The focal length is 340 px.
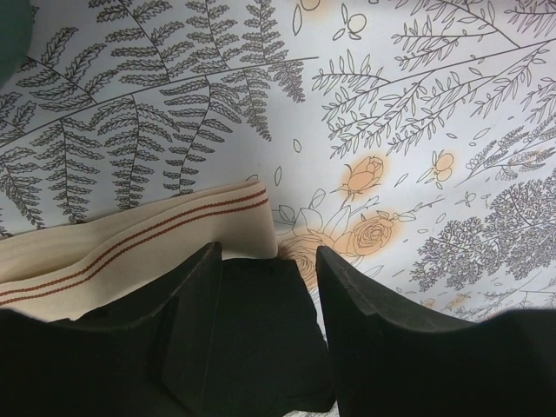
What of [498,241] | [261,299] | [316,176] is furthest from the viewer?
[498,241]

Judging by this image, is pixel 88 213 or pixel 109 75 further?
pixel 88 213

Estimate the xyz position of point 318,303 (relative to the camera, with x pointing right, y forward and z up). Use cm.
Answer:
(2.8, 20.4, -5.5)

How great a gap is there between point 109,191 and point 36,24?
2.20 inches

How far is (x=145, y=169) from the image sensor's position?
12.7 centimetres

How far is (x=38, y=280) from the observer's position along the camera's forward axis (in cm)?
12.8

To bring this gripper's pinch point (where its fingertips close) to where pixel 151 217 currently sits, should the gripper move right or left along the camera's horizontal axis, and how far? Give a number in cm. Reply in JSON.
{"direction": "left", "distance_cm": 4.7}

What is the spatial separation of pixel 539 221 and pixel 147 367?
0.845ft

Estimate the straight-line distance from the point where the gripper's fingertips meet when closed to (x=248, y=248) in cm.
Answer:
1.1

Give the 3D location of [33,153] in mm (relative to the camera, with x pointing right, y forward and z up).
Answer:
(-79, 112, 19)

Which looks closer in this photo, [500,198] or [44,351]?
[44,351]

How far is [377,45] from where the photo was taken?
126 millimetres

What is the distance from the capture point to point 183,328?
0.294 feet

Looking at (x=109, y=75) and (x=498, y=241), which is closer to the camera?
(x=109, y=75)

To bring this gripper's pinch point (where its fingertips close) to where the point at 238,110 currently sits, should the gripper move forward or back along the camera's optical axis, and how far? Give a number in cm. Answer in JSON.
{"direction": "back", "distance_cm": 2.5}

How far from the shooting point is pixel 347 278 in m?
0.10

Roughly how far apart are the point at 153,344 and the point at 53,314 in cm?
9.5

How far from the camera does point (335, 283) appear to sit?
0.11 m

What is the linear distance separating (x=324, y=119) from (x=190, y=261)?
7.6 centimetres

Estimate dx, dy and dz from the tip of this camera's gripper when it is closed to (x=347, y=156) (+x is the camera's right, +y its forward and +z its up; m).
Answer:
(0.035, 0.000, 0.042)

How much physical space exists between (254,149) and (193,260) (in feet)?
0.16

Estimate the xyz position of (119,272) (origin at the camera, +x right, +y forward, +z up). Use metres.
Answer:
(-0.063, 0.141, -0.025)

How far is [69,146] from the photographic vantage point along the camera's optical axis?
114mm

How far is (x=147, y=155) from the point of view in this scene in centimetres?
12.4

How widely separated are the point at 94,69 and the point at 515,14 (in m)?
0.16

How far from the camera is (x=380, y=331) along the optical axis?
0.06 m

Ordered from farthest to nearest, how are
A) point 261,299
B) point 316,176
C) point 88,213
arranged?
point 261,299 → point 316,176 → point 88,213
